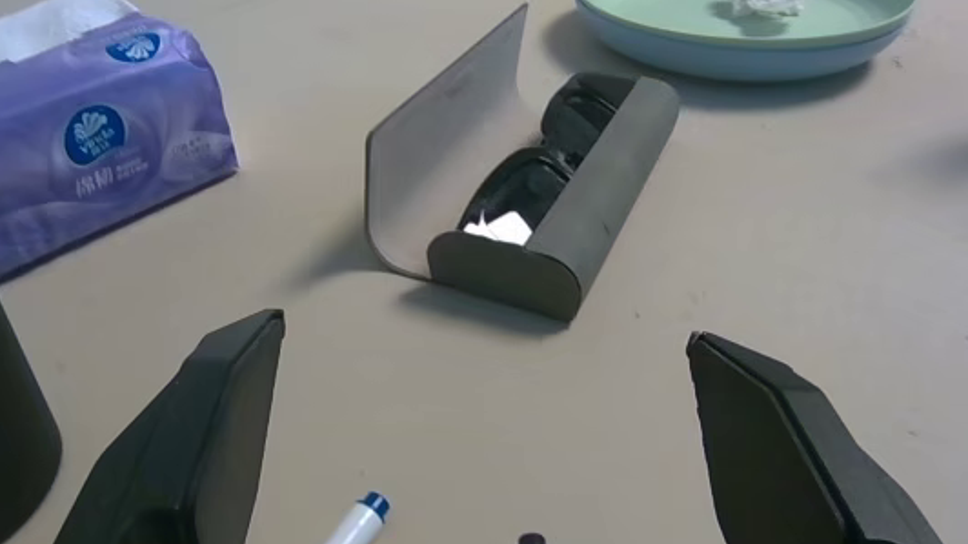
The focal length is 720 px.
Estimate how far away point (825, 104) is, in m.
0.379
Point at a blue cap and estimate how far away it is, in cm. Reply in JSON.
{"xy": [375, 501], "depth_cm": 19.9}
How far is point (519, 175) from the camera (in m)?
0.277
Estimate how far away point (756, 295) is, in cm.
26.6
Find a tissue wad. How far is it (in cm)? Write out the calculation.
Location: (64, 142)
Edges: (53, 49), (118, 225)
Size in pixels = √((118 - 53)² + (225 - 49)²) = 188 px
Physical size ≈ 7.4 cm
Depth = focal length × physical size / size in pixels = 720 × 7.4 / 188 = 28.3 cm
